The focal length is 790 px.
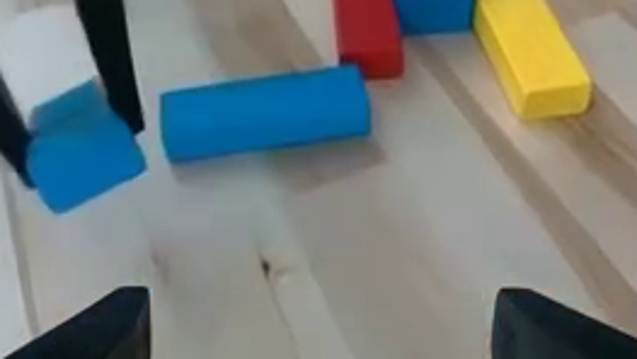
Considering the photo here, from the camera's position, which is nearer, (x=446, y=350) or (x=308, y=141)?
(x=446, y=350)

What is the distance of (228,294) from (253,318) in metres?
0.012

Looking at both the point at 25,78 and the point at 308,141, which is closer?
the point at 308,141

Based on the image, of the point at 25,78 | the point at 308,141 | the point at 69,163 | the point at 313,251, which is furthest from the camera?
the point at 25,78

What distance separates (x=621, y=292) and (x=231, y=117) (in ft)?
0.457

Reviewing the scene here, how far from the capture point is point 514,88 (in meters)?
0.291

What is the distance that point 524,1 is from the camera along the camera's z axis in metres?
0.313

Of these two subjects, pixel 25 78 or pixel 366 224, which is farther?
pixel 25 78

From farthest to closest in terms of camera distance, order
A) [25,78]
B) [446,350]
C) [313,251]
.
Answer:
[25,78]
[313,251]
[446,350]

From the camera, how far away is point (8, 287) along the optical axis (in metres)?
0.251

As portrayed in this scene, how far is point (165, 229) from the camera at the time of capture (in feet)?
0.868

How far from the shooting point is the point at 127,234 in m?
0.264

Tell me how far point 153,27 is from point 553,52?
0.539ft

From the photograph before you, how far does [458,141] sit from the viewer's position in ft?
0.939

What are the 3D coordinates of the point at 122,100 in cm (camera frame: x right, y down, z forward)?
(-4.9, -2.0, 19.4)

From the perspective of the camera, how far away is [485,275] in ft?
0.817

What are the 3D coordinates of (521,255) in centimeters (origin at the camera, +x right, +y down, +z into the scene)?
(6.4, 2.4, 25.3)

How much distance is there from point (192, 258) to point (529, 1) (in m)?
0.166

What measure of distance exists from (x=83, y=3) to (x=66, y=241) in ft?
0.349

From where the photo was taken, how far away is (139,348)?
93 millimetres

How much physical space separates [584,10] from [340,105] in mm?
121

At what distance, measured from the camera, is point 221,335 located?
0.238 meters

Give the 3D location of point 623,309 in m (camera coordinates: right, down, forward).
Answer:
(0.090, 0.039, 0.240)
